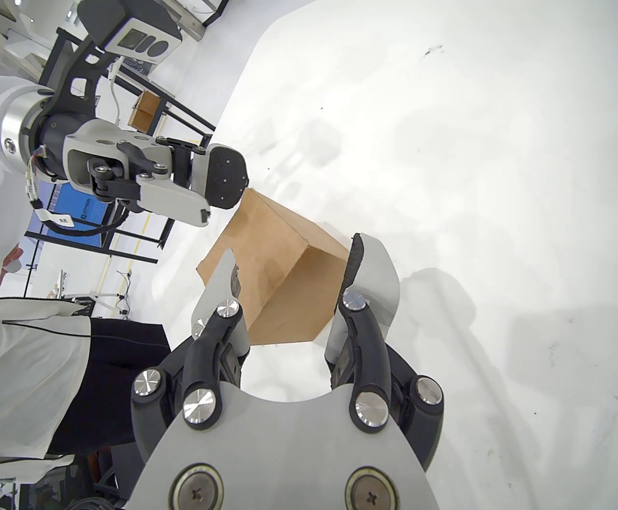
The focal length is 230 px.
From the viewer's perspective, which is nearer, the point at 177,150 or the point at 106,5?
the point at 106,5

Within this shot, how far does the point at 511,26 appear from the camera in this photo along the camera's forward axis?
14.4cm

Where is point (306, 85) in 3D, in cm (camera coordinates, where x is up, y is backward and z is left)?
(21.0, -29.5, -1.3)

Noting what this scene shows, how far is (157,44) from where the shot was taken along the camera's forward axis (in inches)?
6.50

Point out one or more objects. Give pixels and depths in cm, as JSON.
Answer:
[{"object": "carton", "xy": [274, 271], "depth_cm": 13.3}]

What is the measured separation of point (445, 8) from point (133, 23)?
25.1 centimetres

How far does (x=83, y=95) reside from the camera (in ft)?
0.612

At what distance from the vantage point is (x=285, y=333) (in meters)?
0.162

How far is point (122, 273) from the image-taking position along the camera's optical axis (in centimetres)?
218.8

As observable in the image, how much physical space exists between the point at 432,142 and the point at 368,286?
0.143 meters

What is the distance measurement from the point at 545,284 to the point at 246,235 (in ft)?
0.572

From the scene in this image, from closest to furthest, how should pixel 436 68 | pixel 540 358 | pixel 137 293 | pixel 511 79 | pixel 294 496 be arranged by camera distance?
pixel 294 496, pixel 540 358, pixel 511 79, pixel 436 68, pixel 137 293

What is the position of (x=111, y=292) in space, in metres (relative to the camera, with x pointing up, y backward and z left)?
(-0.445, -2.204, 1.782)

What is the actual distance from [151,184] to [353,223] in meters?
0.156

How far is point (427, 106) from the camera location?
0.178 m

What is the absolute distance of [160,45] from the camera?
167 millimetres

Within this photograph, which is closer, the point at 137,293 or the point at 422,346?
the point at 422,346

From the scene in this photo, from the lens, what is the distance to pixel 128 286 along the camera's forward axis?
2.009m
